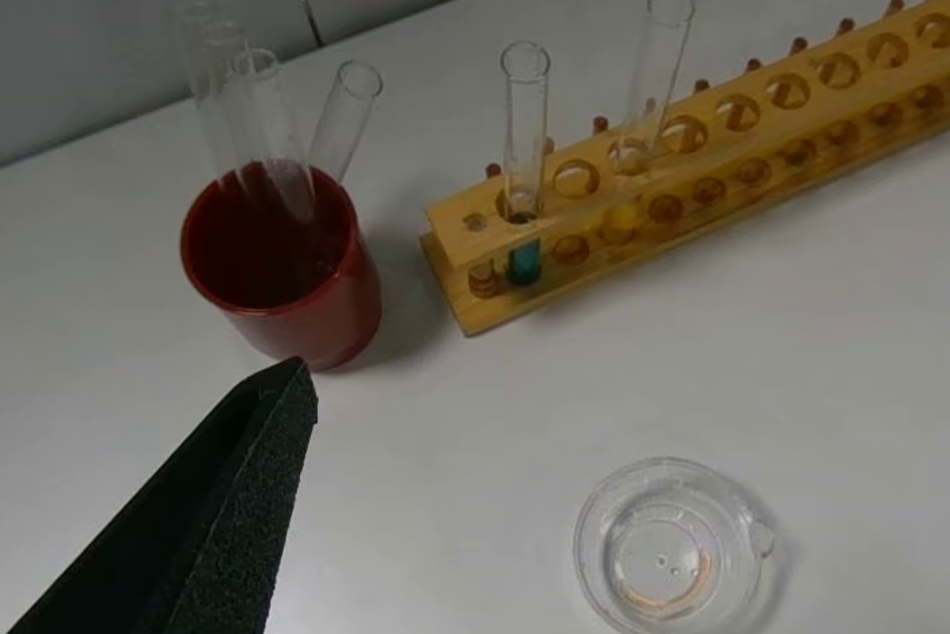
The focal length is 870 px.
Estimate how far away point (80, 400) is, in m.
0.469
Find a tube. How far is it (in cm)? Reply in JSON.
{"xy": [358, 82], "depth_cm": 34.2}
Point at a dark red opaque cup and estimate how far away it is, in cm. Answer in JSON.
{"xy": [281, 275], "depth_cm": 45.0}
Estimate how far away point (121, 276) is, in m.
0.491
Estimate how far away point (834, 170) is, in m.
0.506
